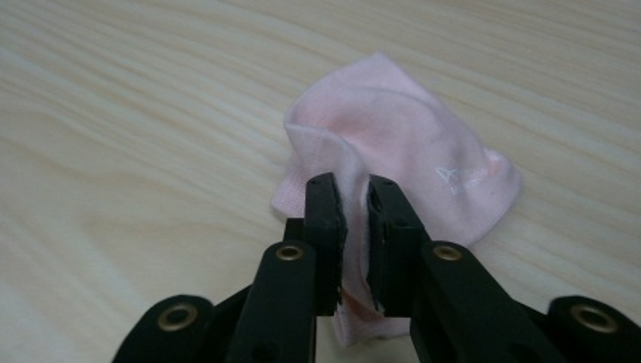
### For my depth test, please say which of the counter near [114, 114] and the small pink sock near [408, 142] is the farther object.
The counter.

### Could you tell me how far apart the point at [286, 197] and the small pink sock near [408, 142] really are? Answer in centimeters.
4.3 centimeters.

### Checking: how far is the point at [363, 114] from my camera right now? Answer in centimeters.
11.3 centimeters.

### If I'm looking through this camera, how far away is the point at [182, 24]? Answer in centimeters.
16.7 centimeters.

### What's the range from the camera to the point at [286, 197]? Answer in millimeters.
106 millimeters.

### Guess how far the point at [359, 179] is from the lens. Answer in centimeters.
9.8 centimeters.

